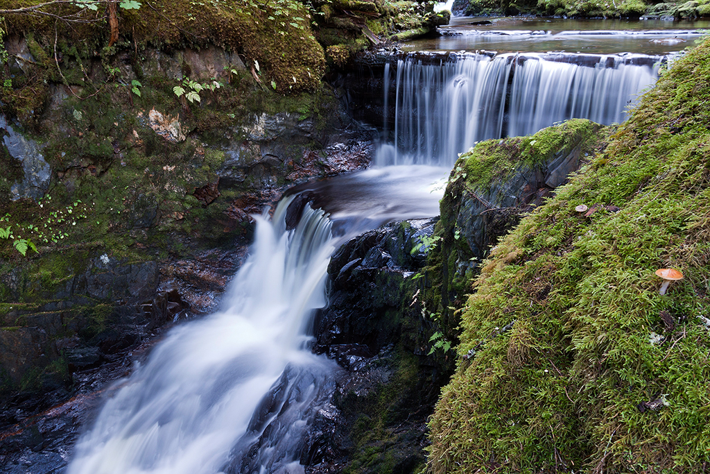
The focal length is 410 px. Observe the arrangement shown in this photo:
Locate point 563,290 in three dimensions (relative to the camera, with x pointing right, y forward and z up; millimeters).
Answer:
(893, 1748, -229)

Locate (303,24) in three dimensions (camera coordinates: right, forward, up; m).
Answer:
(-1.06, 8.36, 4.35)

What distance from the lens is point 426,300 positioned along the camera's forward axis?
385 cm

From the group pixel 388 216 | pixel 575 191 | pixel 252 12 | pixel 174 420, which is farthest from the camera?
pixel 252 12

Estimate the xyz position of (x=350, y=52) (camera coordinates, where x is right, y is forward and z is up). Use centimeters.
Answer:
(-10, 902, 408)

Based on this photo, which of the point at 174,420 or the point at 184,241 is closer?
the point at 174,420

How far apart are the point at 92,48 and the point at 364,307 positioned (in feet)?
18.8

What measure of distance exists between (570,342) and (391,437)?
248 cm

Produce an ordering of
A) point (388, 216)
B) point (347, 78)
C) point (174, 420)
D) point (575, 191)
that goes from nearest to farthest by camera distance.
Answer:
point (575, 191), point (174, 420), point (388, 216), point (347, 78)

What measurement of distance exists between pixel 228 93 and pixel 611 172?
689cm

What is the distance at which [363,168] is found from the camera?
8.73m

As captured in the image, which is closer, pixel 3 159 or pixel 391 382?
pixel 391 382

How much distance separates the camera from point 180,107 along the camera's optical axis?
7.06 metres

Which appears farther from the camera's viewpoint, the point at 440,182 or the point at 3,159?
the point at 440,182

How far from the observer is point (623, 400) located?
4.49ft

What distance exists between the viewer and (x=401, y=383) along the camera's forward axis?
3.87m

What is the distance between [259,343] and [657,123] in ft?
17.1

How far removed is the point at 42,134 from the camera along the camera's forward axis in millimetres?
6090

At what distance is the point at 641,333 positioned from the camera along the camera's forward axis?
1.42 metres

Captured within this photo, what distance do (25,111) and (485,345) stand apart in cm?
709

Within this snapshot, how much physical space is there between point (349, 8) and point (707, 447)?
32.4 feet

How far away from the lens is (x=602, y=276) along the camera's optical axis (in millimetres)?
1646

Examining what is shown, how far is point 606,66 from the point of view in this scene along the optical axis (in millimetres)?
6594
